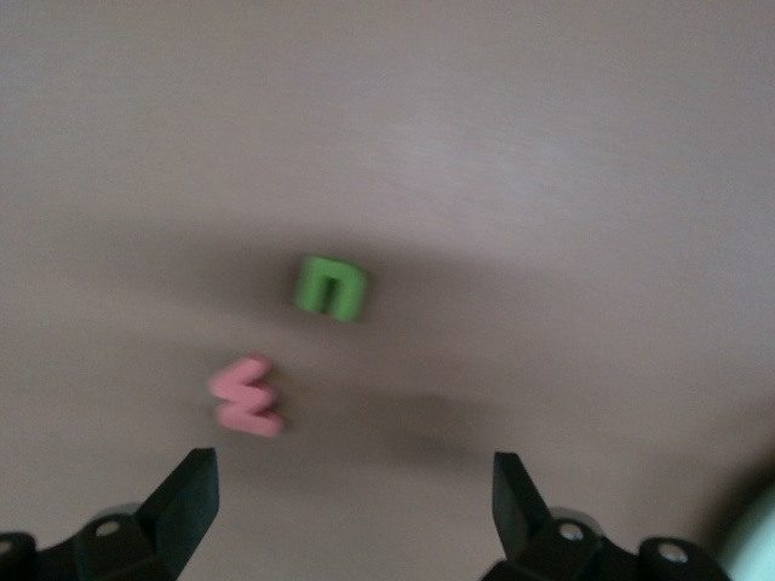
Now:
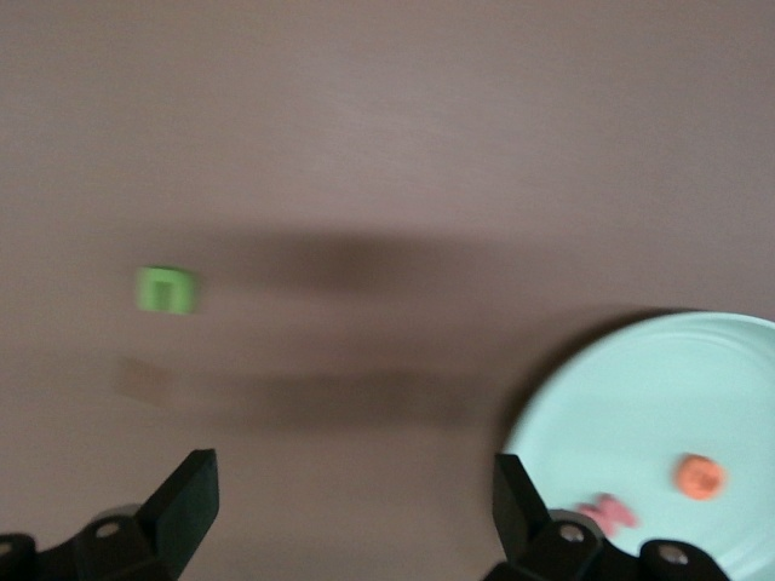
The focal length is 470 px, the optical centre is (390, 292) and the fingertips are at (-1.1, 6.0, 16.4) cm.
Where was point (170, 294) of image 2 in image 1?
[337, 294]
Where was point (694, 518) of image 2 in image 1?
out of view
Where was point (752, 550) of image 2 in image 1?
out of view
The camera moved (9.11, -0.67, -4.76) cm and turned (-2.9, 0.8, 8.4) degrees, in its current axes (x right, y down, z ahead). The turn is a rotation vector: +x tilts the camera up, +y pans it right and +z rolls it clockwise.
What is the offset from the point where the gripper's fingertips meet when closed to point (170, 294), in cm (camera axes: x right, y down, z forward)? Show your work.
In image 1: (337, 294)
Lens distortion: small
Without the rotation = (337, 294) rotated by (2.9, -0.8, -8.4) degrees = (329, 278)
Disparity in x = 329 − 170 = 159 px
Pixels from centre = 329 − 390 = -61 px
Depth = (focal length × move right − pixels from centre × move ahead) / disparity = (470 × 9.11 − (-61) × (-4.76)) / 159 = (4281.7 − 290.36) / 159 = 3991.34 / 159 = 25.1 cm
Right of the camera = (x − centre x) × depth / focal length = (170 − 390) × 25.1 / 470 = -11.7 cm
Down from the camera = (y − centre y) × depth / focal length = (294 − 292) × 25.1 / 470 = 0.1 cm
Offset = (right, down, depth) − fingertips = (-11.7, 0.1, 25.1) − (-1.1, 6.0, 16.4) = (-10.6, -5.9, 8.7) cm
Is that point where the fingertips would close? no
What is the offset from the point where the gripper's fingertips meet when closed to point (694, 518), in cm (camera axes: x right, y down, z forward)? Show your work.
In image 1: out of view, so can't triangulate
Depth by eye ≈ 27.2 cm
Right of the camera ≈ 17.8 cm
Down from the camera ≈ 13.3 cm
Offset = (right, down, depth) − fingertips = (17.8, 13.3, 27.2) − (-1.1, 6.0, 16.4) = (18.9, 7.3, 10.8) cm
Is that point where the fingertips would close? no
